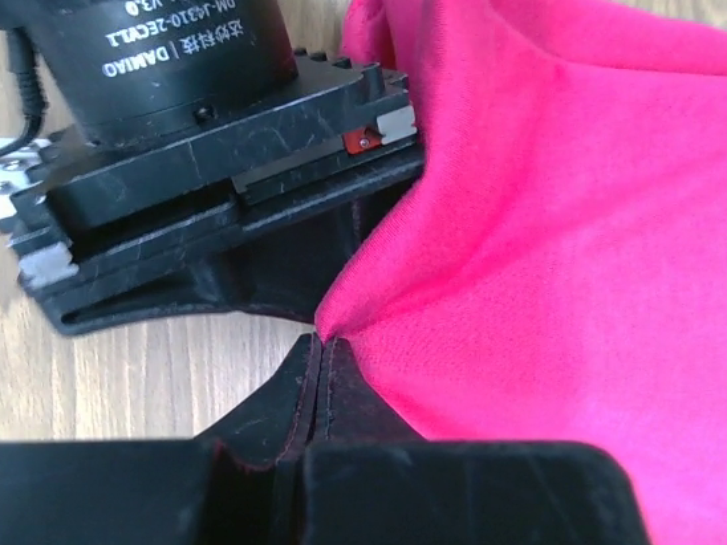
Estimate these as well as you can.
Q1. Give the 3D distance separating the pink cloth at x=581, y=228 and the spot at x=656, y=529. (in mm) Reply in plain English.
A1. The straight-line distance between the pink cloth at x=581, y=228 and the spot at x=656, y=529 is 112 millimeters.

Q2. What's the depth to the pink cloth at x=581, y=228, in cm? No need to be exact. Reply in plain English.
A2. From where the picture was taken, the pink cloth at x=581, y=228 is about 18 centimeters away.

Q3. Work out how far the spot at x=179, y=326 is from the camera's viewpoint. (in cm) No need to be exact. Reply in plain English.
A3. Measured from the camera, the spot at x=179, y=326 is 21 centimeters away.

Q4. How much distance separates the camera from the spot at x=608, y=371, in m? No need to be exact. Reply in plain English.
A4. In this image, the depth of the spot at x=608, y=371 is roughly 0.18 meters.

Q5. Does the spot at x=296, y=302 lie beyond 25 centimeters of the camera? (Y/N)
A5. N

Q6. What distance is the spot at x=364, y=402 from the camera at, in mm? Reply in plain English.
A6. In this image, the depth of the spot at x=364, y=402 is roughly 93 millimeters.

